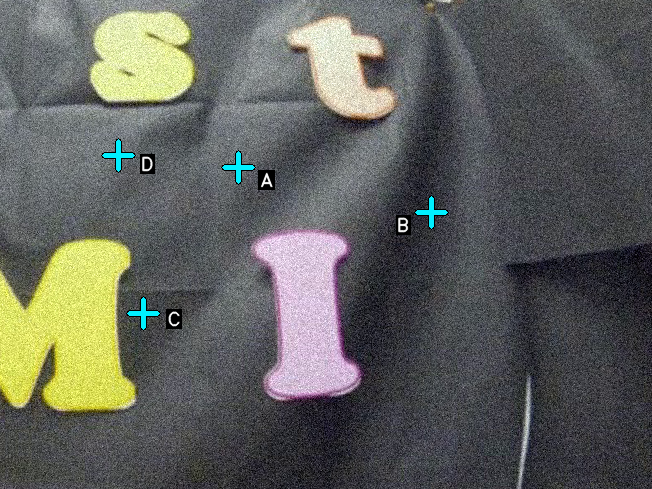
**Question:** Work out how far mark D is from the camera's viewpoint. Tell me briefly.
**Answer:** The distance between the lens and mark D is 35.7 inches.

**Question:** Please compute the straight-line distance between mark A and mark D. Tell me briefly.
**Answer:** Measured point to point, mark A and mark D are 8.6 inches apart.

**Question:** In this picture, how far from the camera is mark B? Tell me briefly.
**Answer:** Mark B has a depth from the camera of 40.8 inches.

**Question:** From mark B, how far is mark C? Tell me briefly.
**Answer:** The distance from mark B to mark C is 22.9 inches.

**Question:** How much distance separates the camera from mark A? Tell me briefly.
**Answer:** From the viewpoint of this photo, mark A is 38.5 inches away.

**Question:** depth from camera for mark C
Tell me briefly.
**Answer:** In camera coordinates, mark C has a depth of 32.4 inches.

